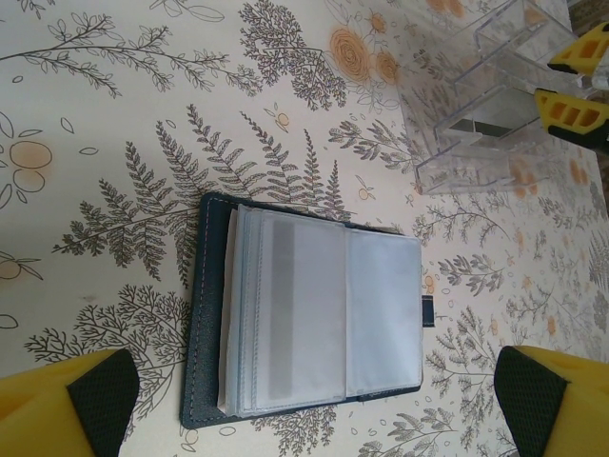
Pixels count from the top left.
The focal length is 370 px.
How much distance separates the camera from the card holder at x=314, y=314? Use centimetres. Round it. Write numbers in words. -> Nineteen centimetres
Compare the spot at x=29, y=44 with the spot at x=291, y=173: which one is closer to the camera? -> The spot at x=29, y=44
What's the range from the camera to the spot at x=413, y=196? Use centimetres. Round it. Write numbers in words. -> Twenty-nine centimetres
